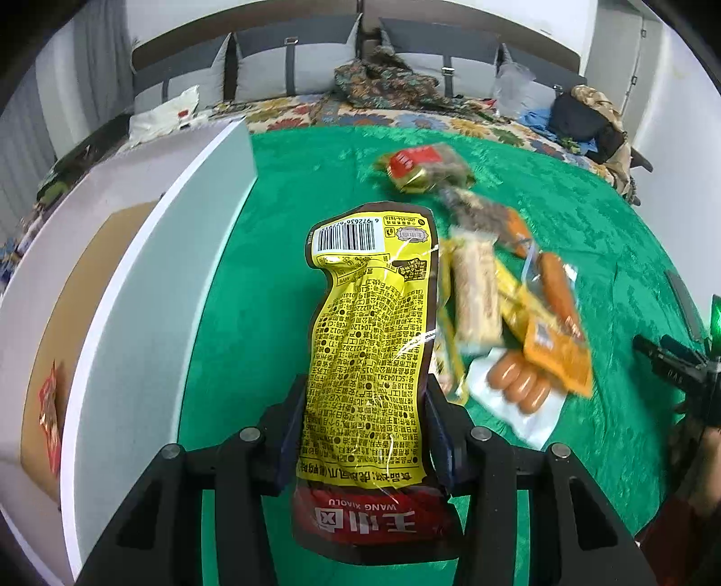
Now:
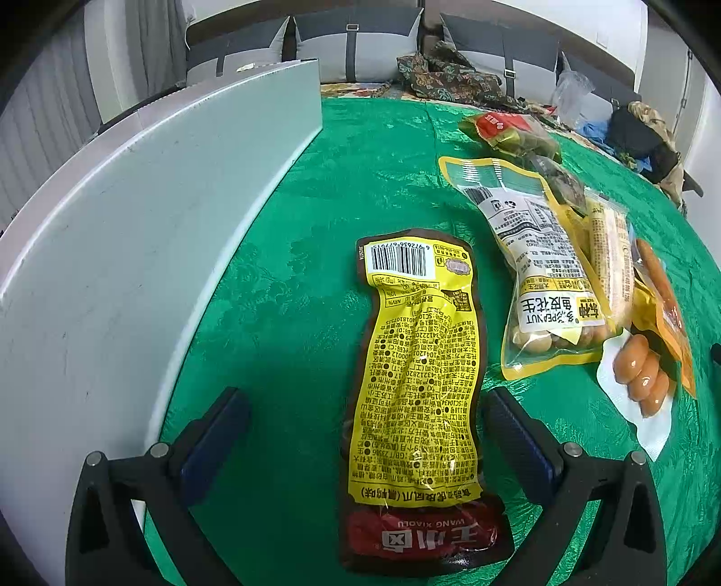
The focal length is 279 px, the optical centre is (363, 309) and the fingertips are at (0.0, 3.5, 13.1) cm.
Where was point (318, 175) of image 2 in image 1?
[252, 240]
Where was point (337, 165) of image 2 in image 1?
[267, 226]
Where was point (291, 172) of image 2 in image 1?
[232, 236]
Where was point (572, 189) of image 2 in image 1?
[473, 219]
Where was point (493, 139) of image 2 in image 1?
[401, 180]
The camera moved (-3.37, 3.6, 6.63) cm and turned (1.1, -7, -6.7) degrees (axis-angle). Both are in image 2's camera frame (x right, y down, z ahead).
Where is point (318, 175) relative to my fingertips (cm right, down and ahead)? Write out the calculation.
Match in image 1: (252, 240)
Lens distortion: too large to triangulate
Estimated depth ≈ 21.7 cm
Right of the camera ≈ -3.8 cm
Down from the camera ≈ -11.5 cm
Offset = (right, down, depth) - fingertips = (-3.8, -11.5, 21.7) - (0.0, 3.5, 13.1) = (-3.8, -15.0, 8.6) cm
Between the fingers? no
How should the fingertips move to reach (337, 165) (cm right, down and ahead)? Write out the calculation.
Match in image 1: (267, 226)
Lens distortion: too large to triangulate
Estimated depth ≈ 22.7 cm
Right of the camera ≈ -2.3 cm
Down from the camera ≈ -13.0 cm
Offset = (right, down, depth) - fingertips = (-2.3, -13.0, 22.7) - (0.0, 3.5, 13.1) = (-2.3, -16.5, 9.6) cm
Between the fingers? no
